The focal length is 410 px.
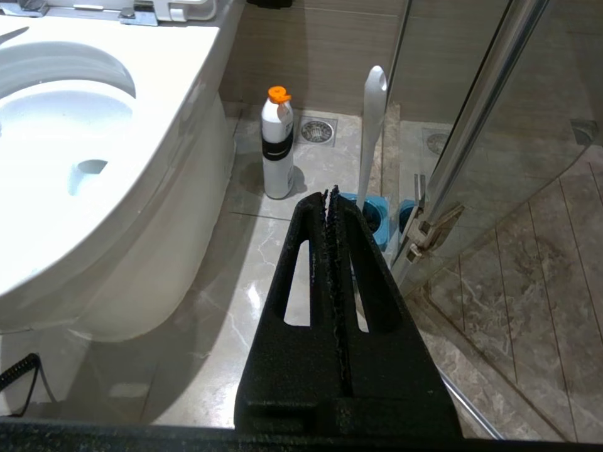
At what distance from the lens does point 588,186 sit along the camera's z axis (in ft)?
3.14

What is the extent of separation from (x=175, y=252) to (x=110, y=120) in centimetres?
24.5

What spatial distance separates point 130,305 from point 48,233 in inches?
11.90

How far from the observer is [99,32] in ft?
1.84

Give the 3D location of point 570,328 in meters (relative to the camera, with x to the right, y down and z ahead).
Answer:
(0.487, 0.186, 0.749)

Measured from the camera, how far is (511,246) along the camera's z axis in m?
0.85

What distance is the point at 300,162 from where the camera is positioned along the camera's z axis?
0.98 m

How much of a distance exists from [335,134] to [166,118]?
0.62 m

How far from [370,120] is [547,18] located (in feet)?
0.79

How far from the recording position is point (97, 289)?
1.586ft

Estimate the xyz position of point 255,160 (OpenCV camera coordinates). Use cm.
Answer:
(-11.5, -16.1, 98.6)

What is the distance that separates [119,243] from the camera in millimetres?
456

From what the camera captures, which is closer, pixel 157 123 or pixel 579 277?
pixel 157 123

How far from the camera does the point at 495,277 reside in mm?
801

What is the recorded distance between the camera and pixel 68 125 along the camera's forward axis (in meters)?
0.63

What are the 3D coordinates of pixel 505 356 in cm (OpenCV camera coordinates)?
(35.3, 22.7, 71.2)

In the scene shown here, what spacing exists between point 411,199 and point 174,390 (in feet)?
1.67

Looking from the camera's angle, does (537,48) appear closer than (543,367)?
Yes

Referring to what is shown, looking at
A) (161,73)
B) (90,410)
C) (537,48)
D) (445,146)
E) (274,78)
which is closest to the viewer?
(537,48)

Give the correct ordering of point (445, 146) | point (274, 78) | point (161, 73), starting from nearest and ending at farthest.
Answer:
point (445, 146) → point (161, 73) → point (274, 78)

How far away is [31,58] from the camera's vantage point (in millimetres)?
561

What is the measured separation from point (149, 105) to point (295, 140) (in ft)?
1.83
